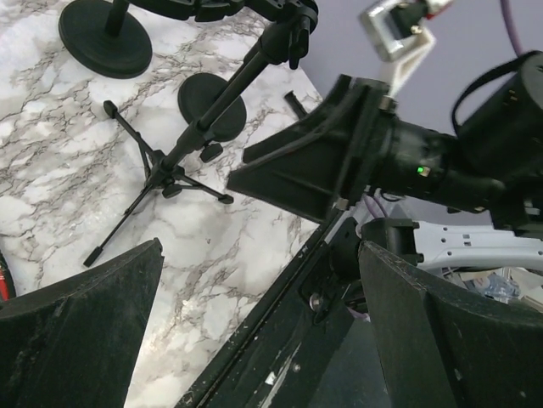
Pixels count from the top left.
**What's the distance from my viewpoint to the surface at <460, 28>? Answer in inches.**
21.2

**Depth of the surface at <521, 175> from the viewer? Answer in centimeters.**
22.6

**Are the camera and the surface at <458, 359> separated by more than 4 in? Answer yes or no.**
no

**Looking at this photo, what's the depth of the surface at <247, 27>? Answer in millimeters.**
616

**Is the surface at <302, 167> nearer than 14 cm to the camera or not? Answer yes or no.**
no

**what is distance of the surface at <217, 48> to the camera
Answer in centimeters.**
55.4

